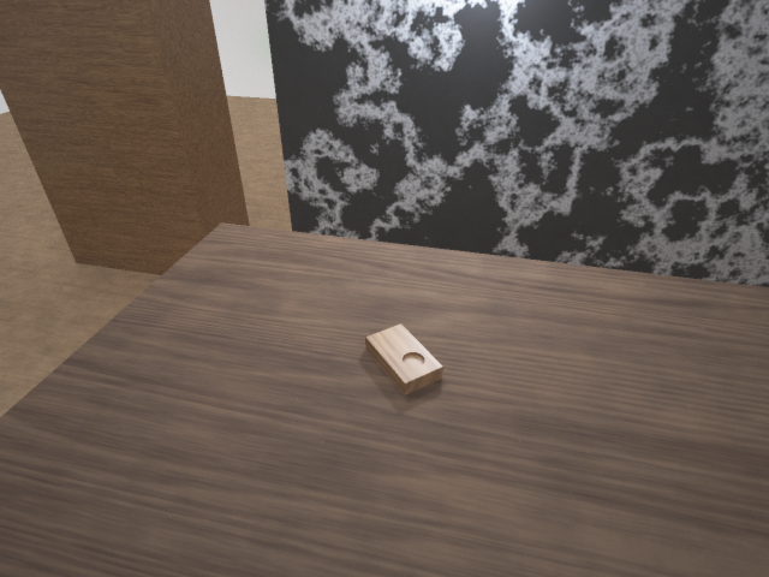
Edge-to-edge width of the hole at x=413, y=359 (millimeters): 22
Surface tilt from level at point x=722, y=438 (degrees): 0
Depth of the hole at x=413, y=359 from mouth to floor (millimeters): 4
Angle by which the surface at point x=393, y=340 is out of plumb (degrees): 90
